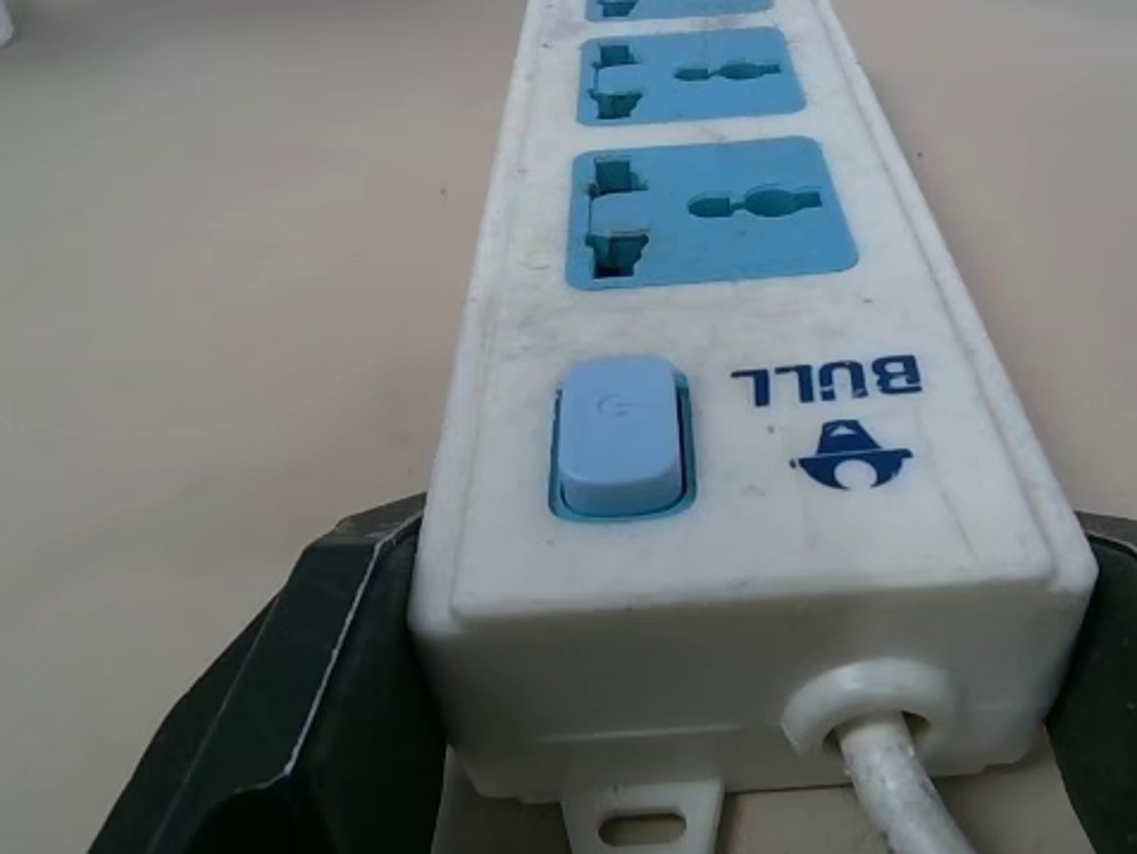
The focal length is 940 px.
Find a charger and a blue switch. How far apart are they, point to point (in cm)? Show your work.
Charger: pixel (752, 540), depth ~ 7.5 cm
Blue switch: pixel (618, 461), depth ~ 7.8 cm
Difference across the image ~ 1.2 cm
Depth difference = 7.8 - 7.5 = 0.3 cm
Distance = sqrt(difference across the image**2 + depth difference**2) = sqrt(1.2**2 + 0.3**2) = 1.2 cm
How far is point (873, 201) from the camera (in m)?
0.112
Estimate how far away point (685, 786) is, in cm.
8.9
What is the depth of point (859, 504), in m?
0.078
